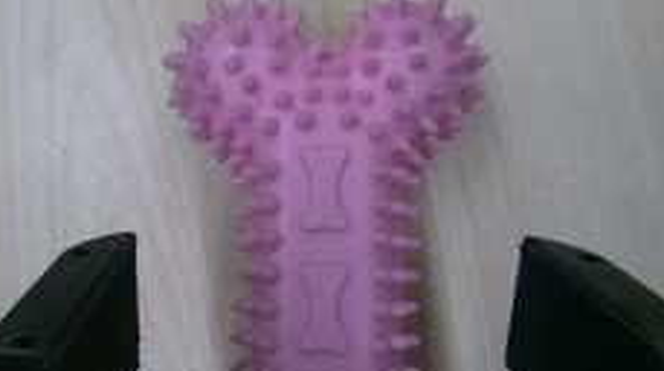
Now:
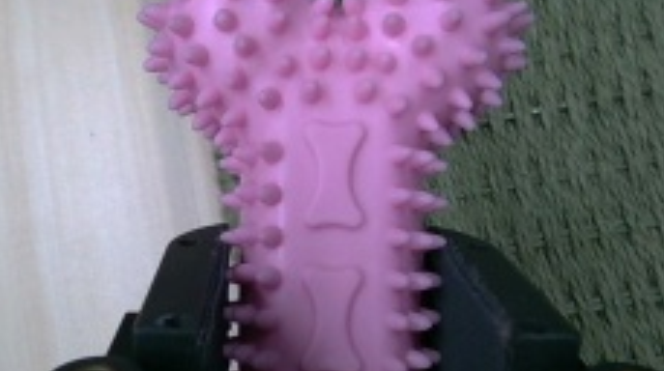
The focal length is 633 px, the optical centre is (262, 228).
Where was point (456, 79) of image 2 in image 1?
moved
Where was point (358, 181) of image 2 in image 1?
moved
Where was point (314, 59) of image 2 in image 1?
moved
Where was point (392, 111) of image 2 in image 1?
moved
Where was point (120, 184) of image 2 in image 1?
out of view
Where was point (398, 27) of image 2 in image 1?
moved
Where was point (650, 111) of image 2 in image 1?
out of view
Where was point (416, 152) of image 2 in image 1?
moved
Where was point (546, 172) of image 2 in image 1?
out of view
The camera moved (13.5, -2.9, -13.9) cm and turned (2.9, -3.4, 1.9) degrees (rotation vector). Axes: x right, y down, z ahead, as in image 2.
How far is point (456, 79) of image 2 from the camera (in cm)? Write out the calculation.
Match in image 1: it moved, so can't triangulate
Estimated depth ≈ 7.3 cm
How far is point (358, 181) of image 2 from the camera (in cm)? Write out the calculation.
Match in image 1: it moved, so can't triangulate
Estimated depth ≈ 7.4 cm
